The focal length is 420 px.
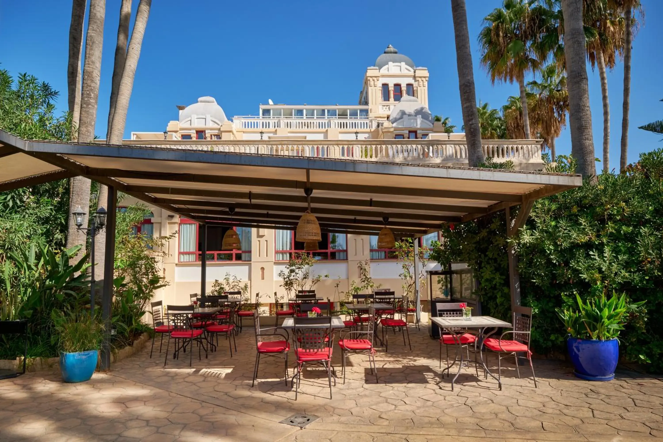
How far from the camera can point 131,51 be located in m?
10.3

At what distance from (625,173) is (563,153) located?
1127 millimetres

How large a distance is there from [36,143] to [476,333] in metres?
6.81

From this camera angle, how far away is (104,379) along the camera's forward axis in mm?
5949

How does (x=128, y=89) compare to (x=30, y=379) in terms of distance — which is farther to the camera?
(x=128, y=89)

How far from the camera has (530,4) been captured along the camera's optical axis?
50.8 ft

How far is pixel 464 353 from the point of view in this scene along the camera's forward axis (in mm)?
7449

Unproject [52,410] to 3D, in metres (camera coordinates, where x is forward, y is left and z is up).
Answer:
(4.62, 3.05, -2.07)

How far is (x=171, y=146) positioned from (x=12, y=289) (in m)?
7.18

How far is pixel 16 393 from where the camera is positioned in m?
5.27

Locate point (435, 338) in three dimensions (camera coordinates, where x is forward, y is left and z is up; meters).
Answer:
(9.00, -2.22, -2.50)

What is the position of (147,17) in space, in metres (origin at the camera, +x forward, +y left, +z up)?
(10.79, 4.68, 5.19)

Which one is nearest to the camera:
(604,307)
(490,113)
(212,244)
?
(604,307)

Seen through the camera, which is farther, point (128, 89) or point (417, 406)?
point (128, 89)

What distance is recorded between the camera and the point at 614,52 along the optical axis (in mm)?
14703

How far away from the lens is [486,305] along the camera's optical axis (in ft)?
24.9

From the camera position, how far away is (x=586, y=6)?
1327 centimetres

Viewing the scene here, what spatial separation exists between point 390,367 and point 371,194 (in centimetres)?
272

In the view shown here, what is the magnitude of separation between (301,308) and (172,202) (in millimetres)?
3249

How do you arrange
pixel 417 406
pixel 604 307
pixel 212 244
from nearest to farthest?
pixel 417 406 → pixel 604 307 → pixel 212 244

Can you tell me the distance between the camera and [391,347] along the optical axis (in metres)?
8.16

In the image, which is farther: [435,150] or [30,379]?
[435,150]

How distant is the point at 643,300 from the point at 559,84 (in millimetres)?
17911
